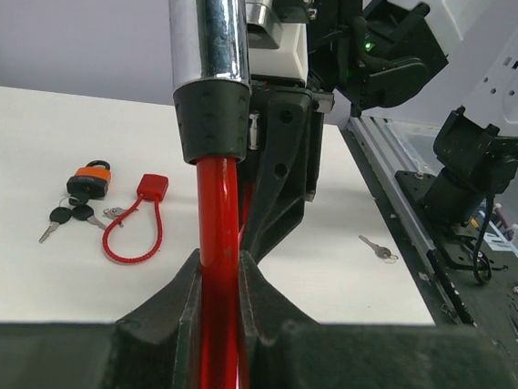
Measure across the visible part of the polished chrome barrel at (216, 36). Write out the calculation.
Real span ≈ 2.1 cm
Edge pixels: (171, 39), (246, 35)
Apparent span = √((246 - 171)² + (39 - 35)²) = 75 px
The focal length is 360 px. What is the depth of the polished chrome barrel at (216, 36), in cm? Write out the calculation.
Depth = focal length × real span / apparent span = 360 × 2.1 / 75 = 10.1 cm
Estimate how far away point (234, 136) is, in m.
0.100
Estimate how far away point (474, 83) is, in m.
0.696
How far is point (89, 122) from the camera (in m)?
0.576
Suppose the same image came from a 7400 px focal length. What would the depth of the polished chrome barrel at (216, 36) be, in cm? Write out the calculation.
Depth = focal length × real span / apparent span = 7400 × 2.1 / 75 = 207.2 cm
